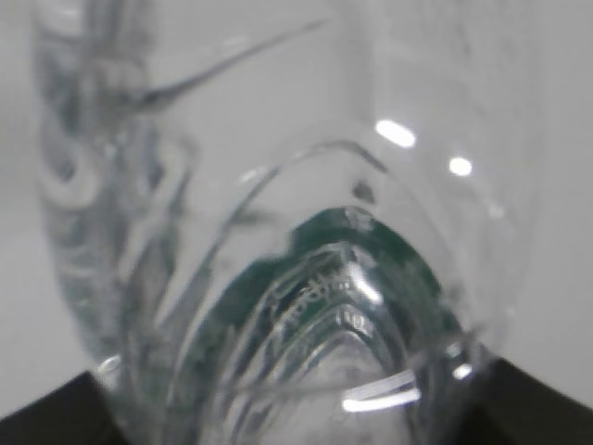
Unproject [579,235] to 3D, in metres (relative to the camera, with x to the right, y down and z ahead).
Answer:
(0.217, 0.023, 0.354)

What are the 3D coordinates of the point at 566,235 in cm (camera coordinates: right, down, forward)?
(20.9, 2.3, 35.8)

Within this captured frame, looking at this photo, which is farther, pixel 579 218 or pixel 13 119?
pixel 579 218

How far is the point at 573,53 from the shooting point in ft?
1.149

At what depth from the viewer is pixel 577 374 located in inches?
14.09

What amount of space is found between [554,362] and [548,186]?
0.459 feet

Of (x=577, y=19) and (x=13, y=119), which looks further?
(x=577, y=19)

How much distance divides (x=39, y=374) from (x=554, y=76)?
429 millimetres

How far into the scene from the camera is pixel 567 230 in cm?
35.8

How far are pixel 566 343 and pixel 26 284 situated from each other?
1.291ft

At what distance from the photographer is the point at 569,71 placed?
0.352 meters

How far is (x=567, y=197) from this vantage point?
357 millimetres

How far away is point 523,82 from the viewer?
0.366 metres

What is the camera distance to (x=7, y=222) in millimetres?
269

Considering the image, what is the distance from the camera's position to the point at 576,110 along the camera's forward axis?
0.350 meters

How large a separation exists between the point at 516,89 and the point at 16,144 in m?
0.356

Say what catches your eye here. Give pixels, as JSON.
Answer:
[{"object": "green label", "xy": [357, 246]}]
